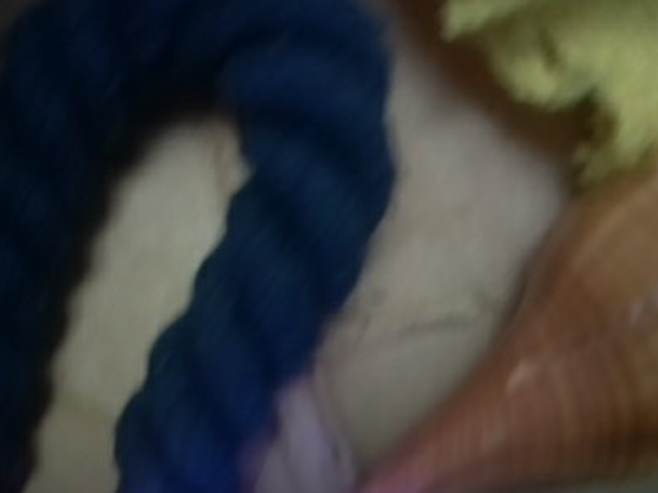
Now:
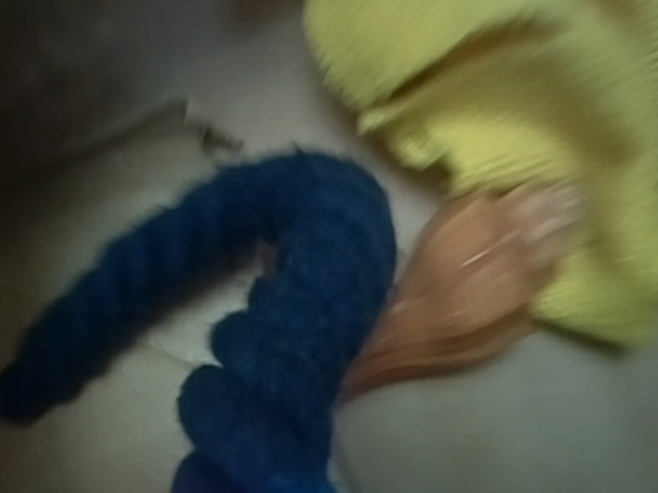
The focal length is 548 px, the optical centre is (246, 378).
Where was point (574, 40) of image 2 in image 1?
out of view
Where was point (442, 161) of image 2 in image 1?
[592, 98]
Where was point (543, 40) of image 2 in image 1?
out of view
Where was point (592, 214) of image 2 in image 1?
out of view
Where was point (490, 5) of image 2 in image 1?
out of view
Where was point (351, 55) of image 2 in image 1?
out of view
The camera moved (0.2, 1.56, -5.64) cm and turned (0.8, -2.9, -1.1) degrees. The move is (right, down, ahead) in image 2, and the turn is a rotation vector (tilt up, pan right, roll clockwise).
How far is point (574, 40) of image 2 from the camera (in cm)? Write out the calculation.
In image 1: out of view, so can't triangulate
Depth ≈ 9.4 cm
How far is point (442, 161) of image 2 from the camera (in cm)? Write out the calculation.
In image 1: (592, 98)
Lens distortion: too large to triangulate
Depth ≈ 11.4 cm
